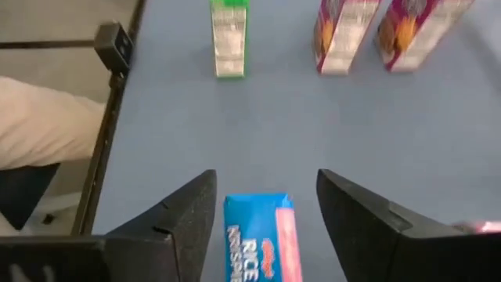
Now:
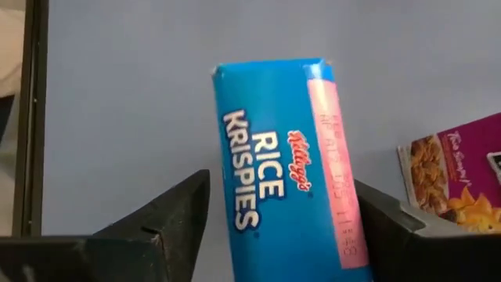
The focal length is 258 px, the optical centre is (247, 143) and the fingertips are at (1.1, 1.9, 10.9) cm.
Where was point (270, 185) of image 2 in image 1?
[250, 273]
